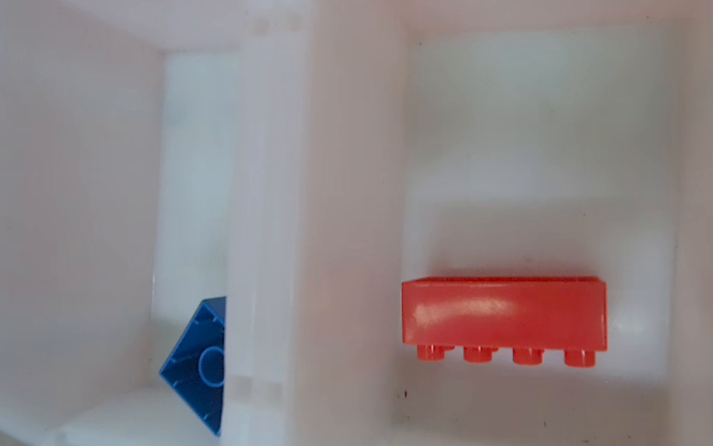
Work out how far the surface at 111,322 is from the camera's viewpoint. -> About 23.0 cm from the camera.
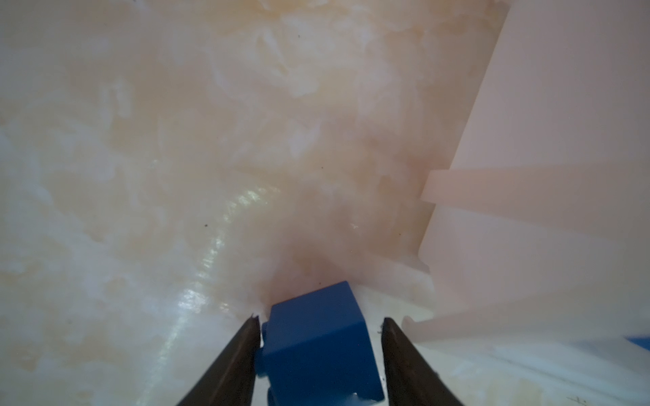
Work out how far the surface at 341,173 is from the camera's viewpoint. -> About 10.8 cm from the camera.
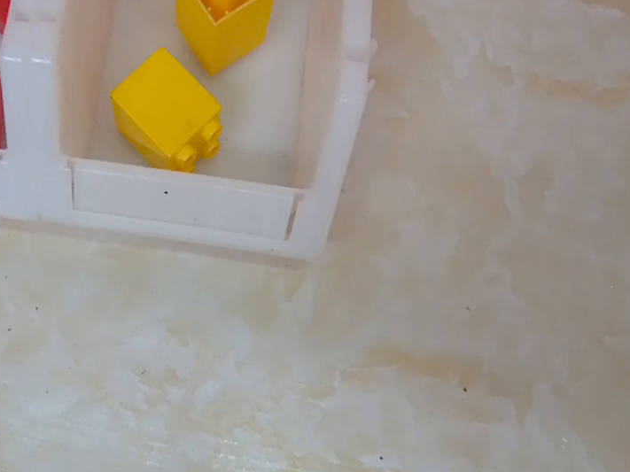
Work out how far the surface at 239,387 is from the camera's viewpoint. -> About 26.1 cm from the camera.
